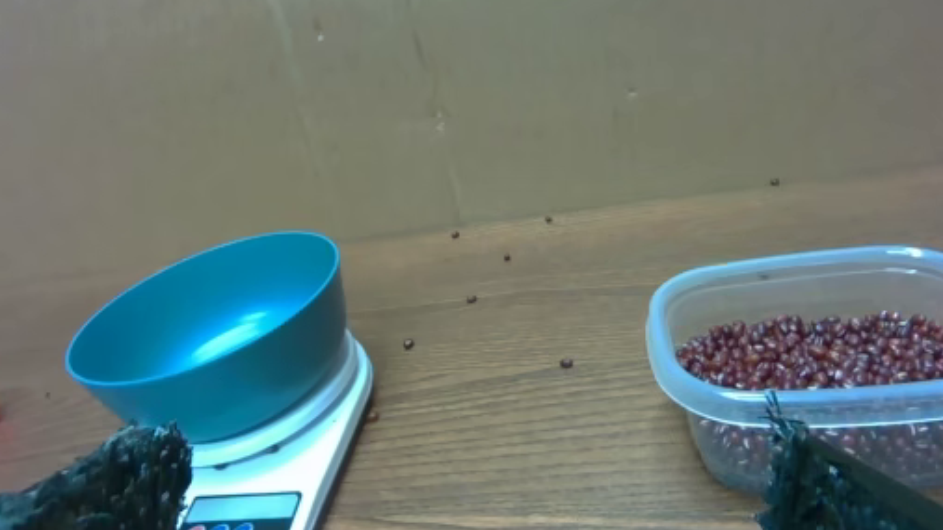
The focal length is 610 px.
[request] Is the blue bowl @ <252, 311> closer to the left or right edge of the photo?
[reply] left
[request] Turning the picture 90 degrees anticlockwise into portrait, which half would hold the white scale @ <263, 473>, the bottom or top?
[reply] bottom
